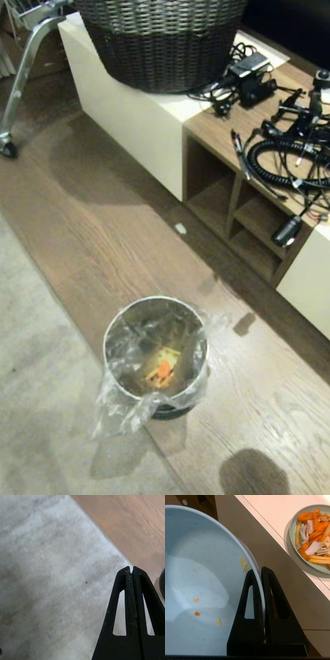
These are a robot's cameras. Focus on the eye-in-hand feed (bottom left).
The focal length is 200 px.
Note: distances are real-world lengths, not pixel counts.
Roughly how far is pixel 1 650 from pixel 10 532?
51.8 cm

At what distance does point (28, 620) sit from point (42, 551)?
0.991 feet

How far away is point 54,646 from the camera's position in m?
0.74

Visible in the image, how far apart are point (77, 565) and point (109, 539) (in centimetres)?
18.5

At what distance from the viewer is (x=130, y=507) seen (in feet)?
3.12

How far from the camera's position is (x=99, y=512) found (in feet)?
3.16

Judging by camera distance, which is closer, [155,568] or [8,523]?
[155,568]

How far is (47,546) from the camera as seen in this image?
920 millimetres

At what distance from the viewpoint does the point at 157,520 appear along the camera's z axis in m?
0.90

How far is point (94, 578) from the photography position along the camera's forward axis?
82.1 cm

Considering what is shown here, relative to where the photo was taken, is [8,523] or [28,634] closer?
[28,634]

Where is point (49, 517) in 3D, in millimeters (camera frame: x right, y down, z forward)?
(-151, -277, 986)

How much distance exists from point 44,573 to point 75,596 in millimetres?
166

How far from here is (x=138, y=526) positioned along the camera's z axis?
901 mm

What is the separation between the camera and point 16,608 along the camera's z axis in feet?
2.70

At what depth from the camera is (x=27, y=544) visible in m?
0.94

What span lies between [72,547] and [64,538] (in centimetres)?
6.5

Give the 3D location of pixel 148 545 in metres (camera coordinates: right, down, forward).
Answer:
(0.288, -0.137, 0.852)

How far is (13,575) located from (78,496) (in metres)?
0.49

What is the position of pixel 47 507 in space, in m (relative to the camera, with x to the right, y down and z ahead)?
(-0.165, -0.333, 1.014)
